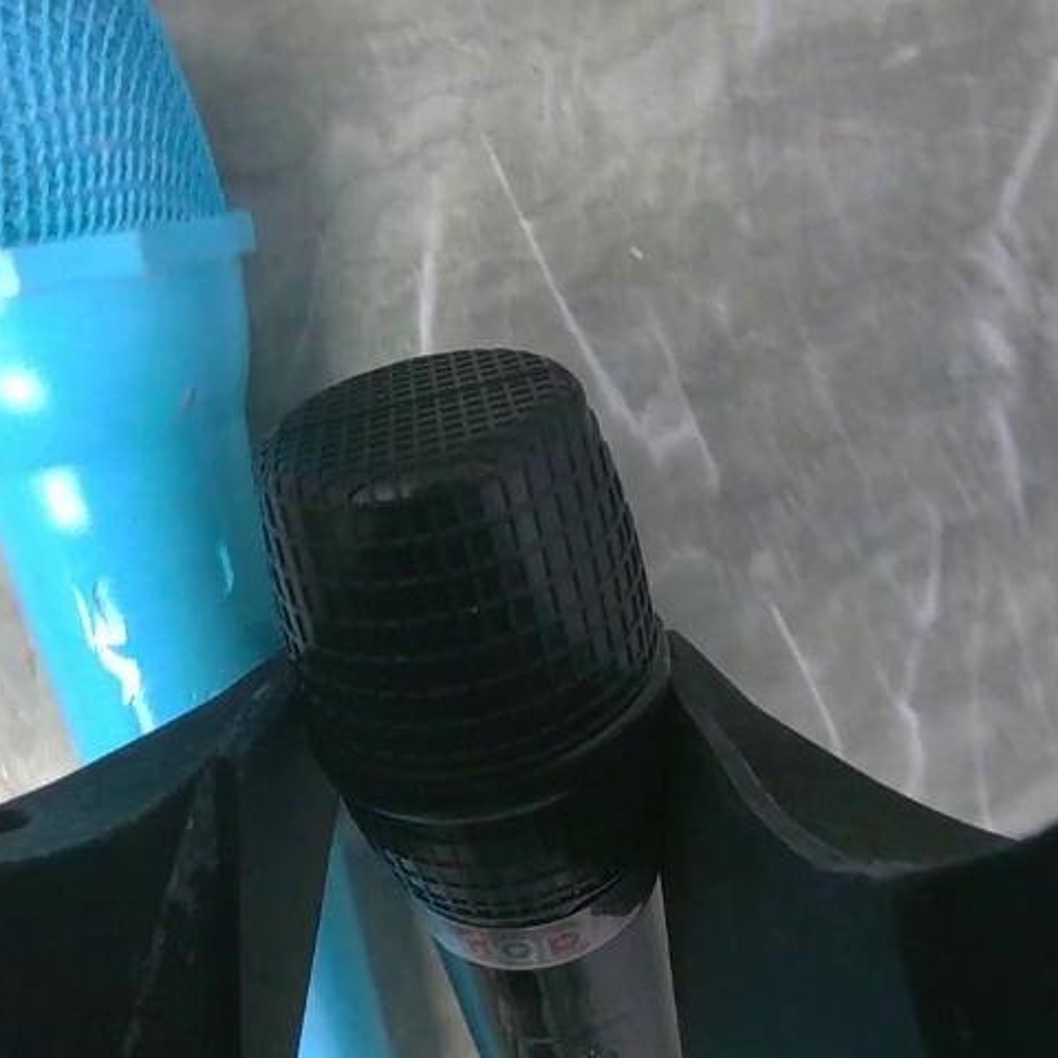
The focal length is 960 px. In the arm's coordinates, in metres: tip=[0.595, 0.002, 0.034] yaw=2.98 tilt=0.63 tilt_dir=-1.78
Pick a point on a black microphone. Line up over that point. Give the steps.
Black microphone: pixel (472, 629)
Spot straight below the gripper: (496, 644)
Error right in the picture ≈ -0.002 m
Error up in the picture ≈ 0.021 m
Picture right, in the arm's axes = (cos(yaw), sin(yaw)) = (cos(2.98), sin(2.98)) = (-0.987, 0.161)
Picture up, in the arm's axes = (-sin(yaw), cos(yaw)) = (-0.161, -0.987)
Move = error right · picture right + error up · picture up = -0.002 · (-0.987, 0.161) + 0.021 · (-0.161, -0.987) = (-0.001, -0.021) m
Target = tip + move = (0.595, 0.002) + (-0.001, -0.021) = (0.594, -0.019) m
Distance to move = √((-0.001)² + (-0.021)²) = 0.021 m
Lined up before moving (within 0.02 m)? 0.021 ≥ 0.02, so no
